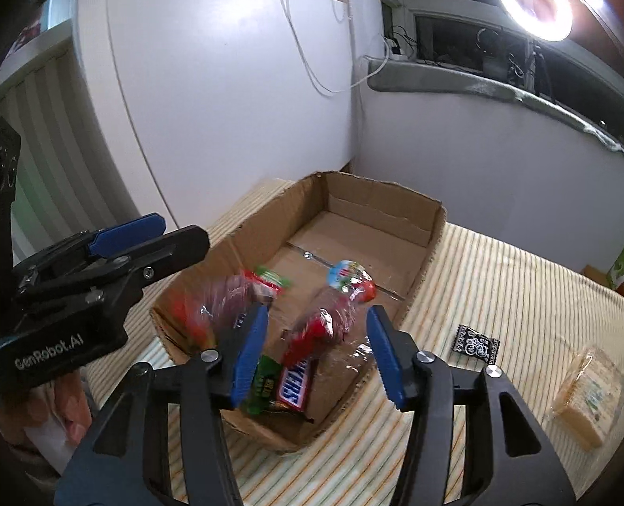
(1) Depth estimate for pixel x=393, y=140, please. I need it in metres. A rough figure will do. Digits only.
Solution: 0.63
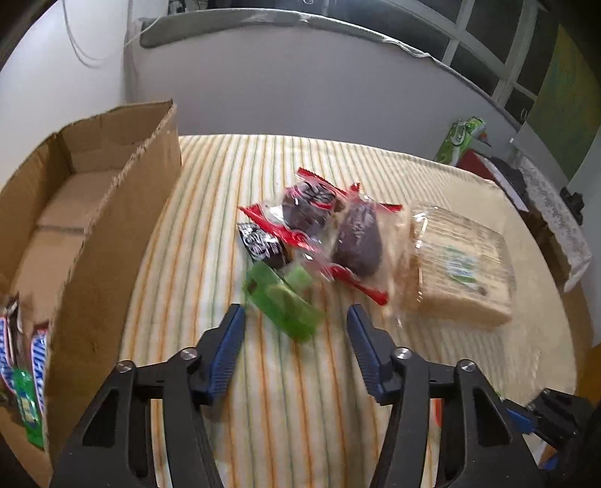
(2) Depth estimate for pixel x=173, y=187, please. I need it in metres. A rough figure will do. Digits only.
Solution: 0.16
